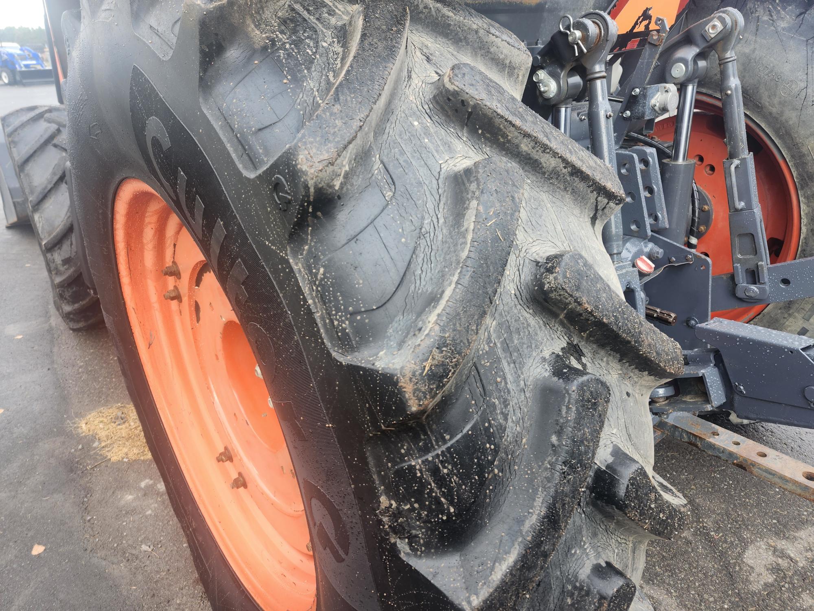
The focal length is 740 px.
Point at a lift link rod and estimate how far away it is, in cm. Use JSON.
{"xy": [740, 175], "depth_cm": 187.0}
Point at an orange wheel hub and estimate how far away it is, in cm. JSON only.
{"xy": [715, 188], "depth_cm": 225.6}
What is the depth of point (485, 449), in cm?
104.6
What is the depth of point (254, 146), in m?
1.107
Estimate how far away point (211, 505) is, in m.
1.725
